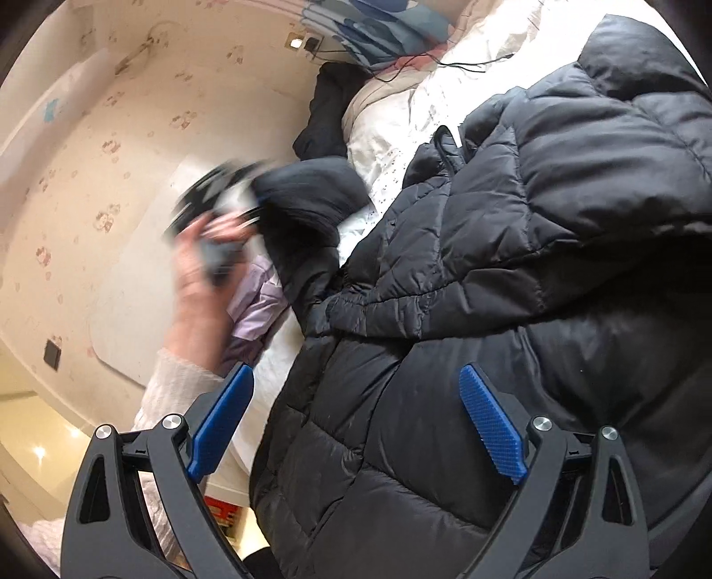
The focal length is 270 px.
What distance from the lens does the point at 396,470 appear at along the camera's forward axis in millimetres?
153

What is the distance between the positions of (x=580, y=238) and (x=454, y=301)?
3.69 inches

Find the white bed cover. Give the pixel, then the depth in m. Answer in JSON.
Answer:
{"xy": [391, 115], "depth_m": 0.653}

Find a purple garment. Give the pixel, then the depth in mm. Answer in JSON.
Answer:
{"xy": [258, 303], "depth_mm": 532}

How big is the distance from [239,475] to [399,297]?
37.47 inches

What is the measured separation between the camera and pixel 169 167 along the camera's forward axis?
83.2 cm

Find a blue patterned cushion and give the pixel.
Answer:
(378, 27)

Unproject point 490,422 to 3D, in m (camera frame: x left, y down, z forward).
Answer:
(-0.050, 0.047, 0.083)

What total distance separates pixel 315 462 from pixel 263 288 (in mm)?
384

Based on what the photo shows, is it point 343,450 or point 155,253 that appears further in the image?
point 155,253

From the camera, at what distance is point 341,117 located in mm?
809

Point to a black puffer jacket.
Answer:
(534, 222)

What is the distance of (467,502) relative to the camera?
0.337 ft

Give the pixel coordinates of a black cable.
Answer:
(455, 65)

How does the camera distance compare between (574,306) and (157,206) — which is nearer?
(574,306)

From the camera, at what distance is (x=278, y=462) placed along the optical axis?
327 millimetres

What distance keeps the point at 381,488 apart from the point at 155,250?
0.99m

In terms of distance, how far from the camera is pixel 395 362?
0.21m

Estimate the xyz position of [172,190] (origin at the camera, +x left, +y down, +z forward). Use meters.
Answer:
(0.690, -0.389, 0.830)

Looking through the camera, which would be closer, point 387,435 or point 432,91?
point 387,435

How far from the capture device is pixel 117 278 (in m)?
0.69

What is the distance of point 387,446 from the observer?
170 millimetres
